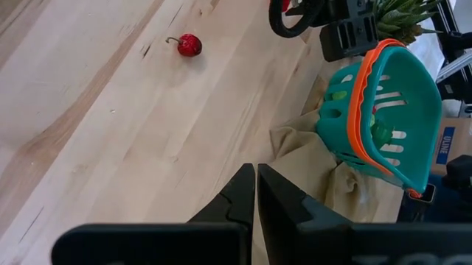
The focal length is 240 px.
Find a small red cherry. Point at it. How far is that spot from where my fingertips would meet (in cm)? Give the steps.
Where the fingertips would meet: at (259, 176), depth: about 11.0 cm
Small red cherry: at (189, 47), depth: about 22.9 cm
Ahead = object depth - fingertip depth = 22.9 - 11.0 = 11.9 cm
Right of the fingertips: about -5.7 cm
Down from the fingertips: about -10.3 cm
Distance = sqrt(ahead^2 + right^2 + down^2) = sqrt(11.9^2 + (-5.7)^2 + (-10.3)^2) = 16.7 cm
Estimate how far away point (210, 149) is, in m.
0.262
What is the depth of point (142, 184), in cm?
22.2
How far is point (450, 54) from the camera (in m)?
0.651
